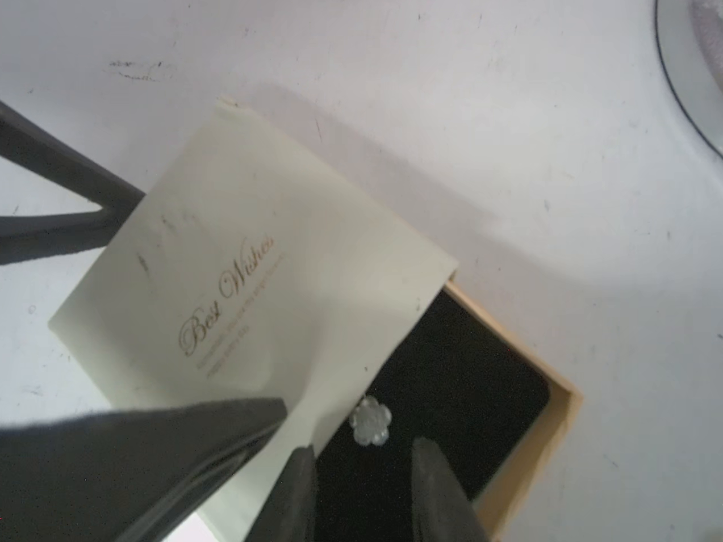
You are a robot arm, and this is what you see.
(1) tcp to the flower-shaped earring along the approach axis, how far
Report lengths in cm. Round it. Just the number.
Solution: 2
(2) Can you confirm the flower-shaped earring lies to the right of the end effector?
Solution: yes
